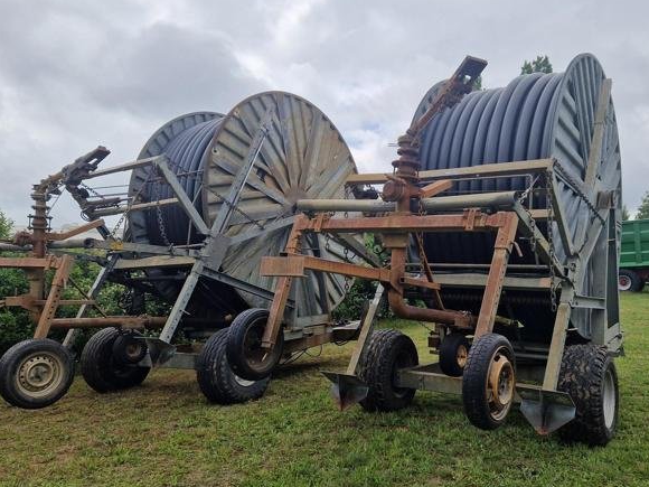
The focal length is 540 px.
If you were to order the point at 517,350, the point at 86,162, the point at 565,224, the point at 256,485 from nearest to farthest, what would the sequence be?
the point at 256,485 < the point at 565,224 < the point at 517,350 < the point at 86,162

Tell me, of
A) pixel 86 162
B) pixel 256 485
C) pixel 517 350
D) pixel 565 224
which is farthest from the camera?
pixel 86 162

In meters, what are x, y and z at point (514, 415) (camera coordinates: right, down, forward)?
(1.78, 1.61, 4.89)

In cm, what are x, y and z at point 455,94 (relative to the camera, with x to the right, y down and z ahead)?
(150, -170, 618)

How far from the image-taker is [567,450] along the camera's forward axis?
3.89 metres

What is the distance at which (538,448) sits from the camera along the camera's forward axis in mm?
3963

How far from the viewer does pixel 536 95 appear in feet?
17.6

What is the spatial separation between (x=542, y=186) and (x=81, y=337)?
265 inches

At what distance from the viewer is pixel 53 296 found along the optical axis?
5791mm

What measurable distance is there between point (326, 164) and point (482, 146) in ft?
12.1

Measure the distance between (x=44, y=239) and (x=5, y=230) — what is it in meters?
2.26

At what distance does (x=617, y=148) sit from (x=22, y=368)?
7.01 metres

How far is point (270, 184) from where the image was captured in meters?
7.97

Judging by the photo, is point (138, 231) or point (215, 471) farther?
point (138, 231)

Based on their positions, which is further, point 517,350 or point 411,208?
point 517,350

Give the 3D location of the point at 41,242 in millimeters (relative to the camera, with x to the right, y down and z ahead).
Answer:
(-3186, -5, 6510)

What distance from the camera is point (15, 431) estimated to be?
5141mm

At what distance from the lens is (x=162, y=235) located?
332 inches

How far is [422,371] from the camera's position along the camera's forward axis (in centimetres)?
507

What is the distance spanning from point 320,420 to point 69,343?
11.3ft

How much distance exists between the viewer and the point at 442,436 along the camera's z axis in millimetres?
4323

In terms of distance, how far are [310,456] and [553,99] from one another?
3902mm

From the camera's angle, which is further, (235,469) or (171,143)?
(171,143)
